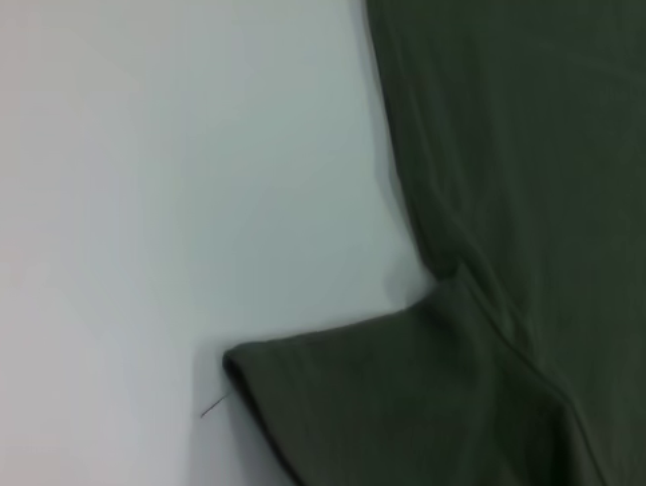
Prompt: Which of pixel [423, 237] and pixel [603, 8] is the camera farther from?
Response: pixel [603, 8]

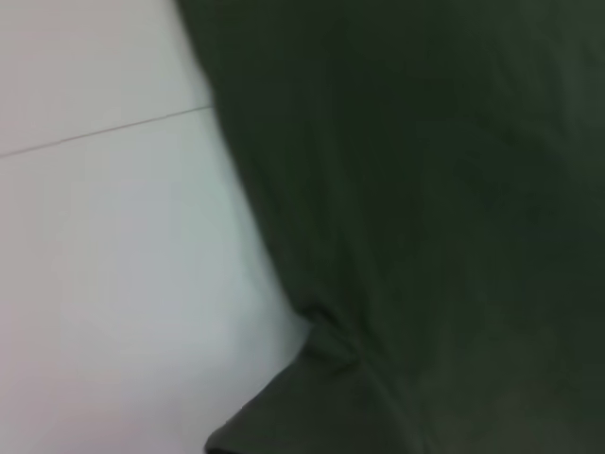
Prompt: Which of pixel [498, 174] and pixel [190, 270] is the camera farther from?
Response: pixel [498, 174]

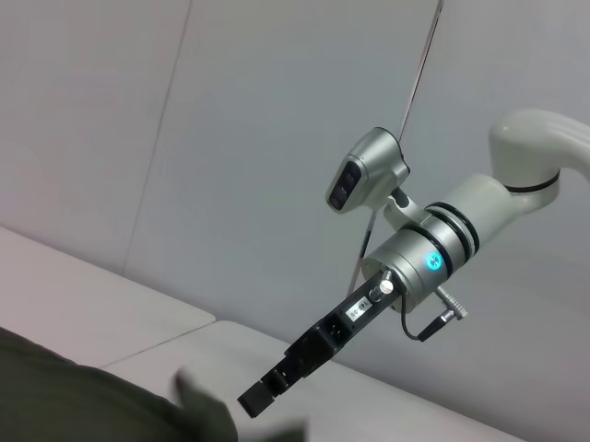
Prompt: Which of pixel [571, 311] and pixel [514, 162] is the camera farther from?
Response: pixel [571, 311]

